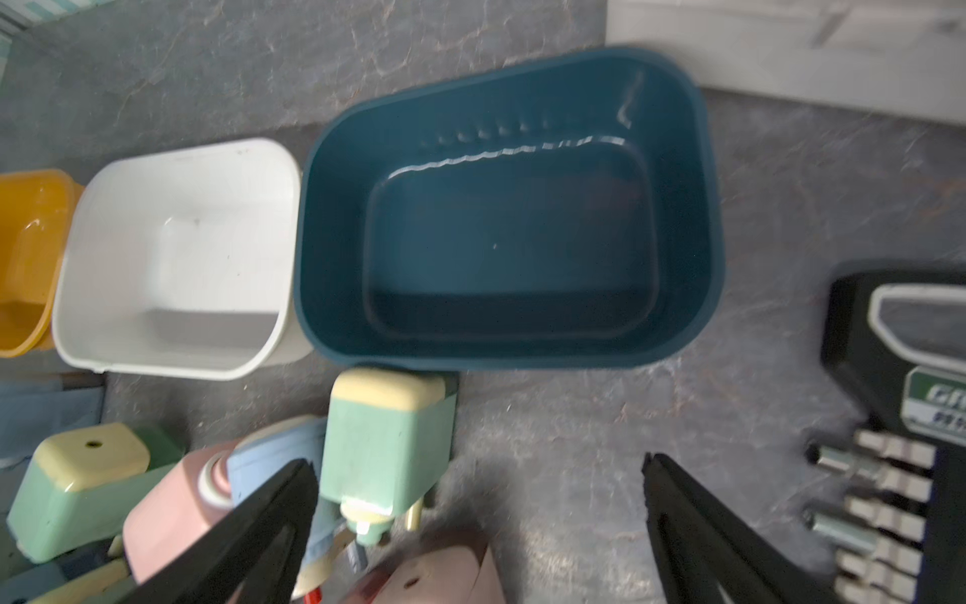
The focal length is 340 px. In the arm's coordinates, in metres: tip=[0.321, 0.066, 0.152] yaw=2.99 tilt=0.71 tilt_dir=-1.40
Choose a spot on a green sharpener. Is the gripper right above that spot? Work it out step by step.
Green sharpener: pixel (386, 444)
Going straight down, the gripper lands at: (532, 416)
Error right in the image ≈ -0.067 m
Error up in the image ≈ -0.006 m
Image right, in the arm's axes = (cos(yaw), sin(yaw)) = (cos(2.99), sin(2.99)) = (-0.989, 0.151)
Image up, in the arm's axes = (-sin(yaw), cos(yaw)) = (-0.151, -0.989)
Move = error right × image right + error up × image up = -0.067 × (-0.989, 0.151) + (-0.006) × (-0.151, -0.989) = (0.067, -0.004) m
Target = tip + move = (0.321, 0.066) + (0.067, -0.004) = (0.388, 0.062) m
Distance to move = √(0.067² + (-0.004)²) = 0.067 m
Lined up (within 0.02 m)? 0.067 ≥ 0.02, so no
